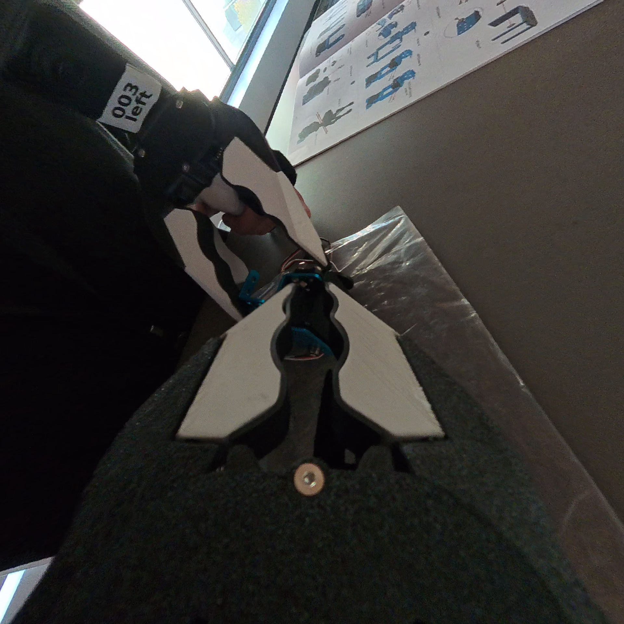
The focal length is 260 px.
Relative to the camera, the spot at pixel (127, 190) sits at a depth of 24 cm.
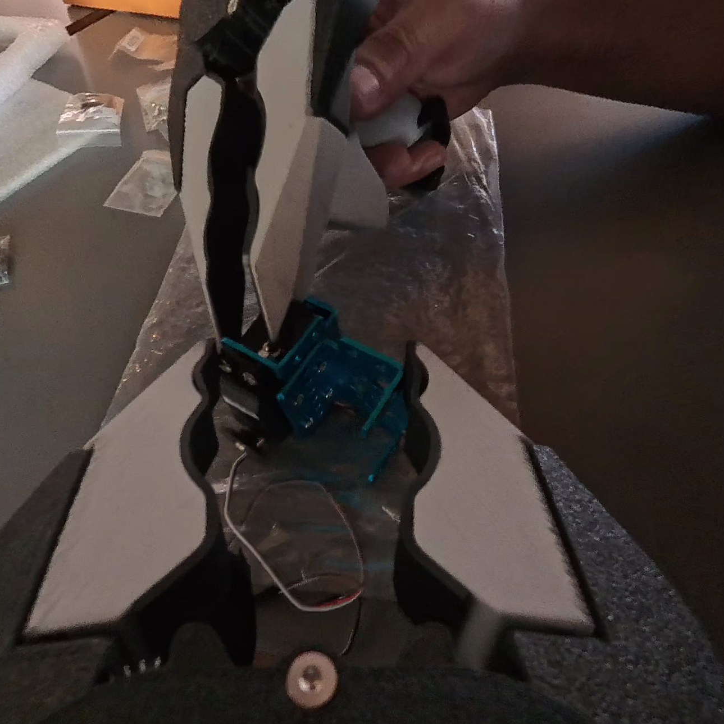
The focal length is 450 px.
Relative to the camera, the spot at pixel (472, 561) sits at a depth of 7 cm.
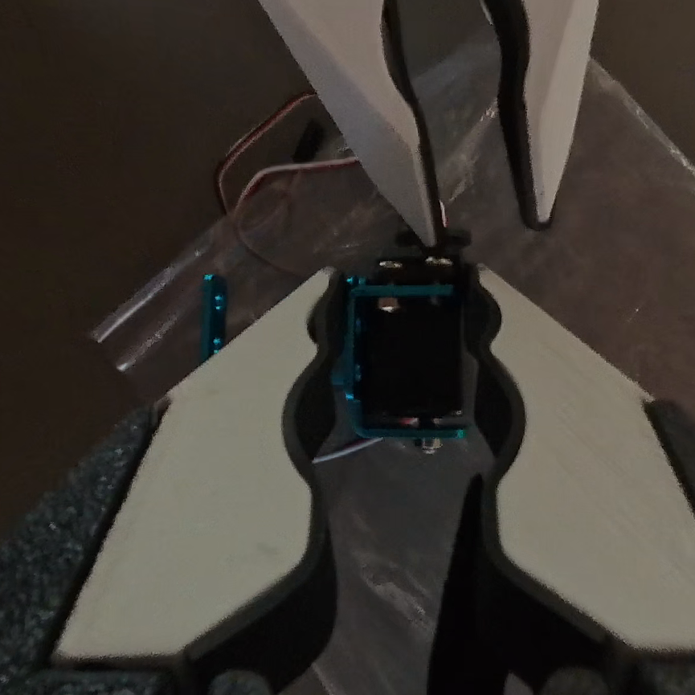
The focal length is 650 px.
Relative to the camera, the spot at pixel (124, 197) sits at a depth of 23 cm.
